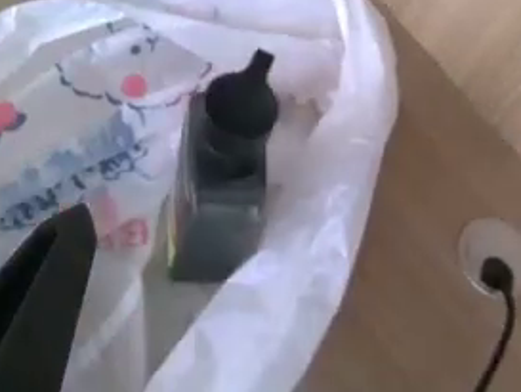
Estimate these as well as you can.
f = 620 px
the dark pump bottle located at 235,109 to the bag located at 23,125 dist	14 centimeters
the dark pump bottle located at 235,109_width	4 centimeters
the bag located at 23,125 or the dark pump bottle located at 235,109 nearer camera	the dark pump bottle
